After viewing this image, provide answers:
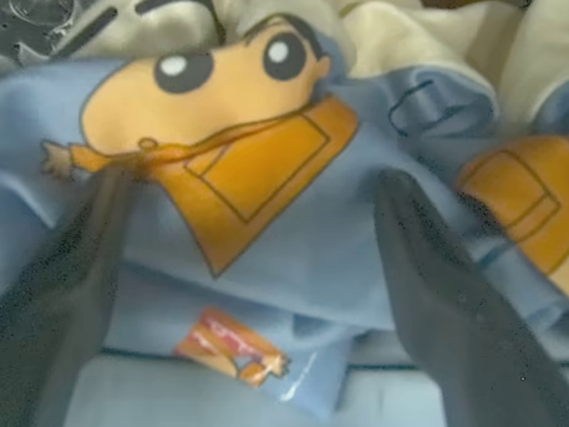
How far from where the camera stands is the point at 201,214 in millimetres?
110

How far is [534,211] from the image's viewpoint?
0.111m

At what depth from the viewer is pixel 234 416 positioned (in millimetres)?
143

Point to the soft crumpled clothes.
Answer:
(254, 143)

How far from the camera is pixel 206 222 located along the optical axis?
0.361ft

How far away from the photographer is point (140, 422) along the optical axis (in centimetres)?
13.7

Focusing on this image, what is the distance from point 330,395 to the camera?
139 millimetres
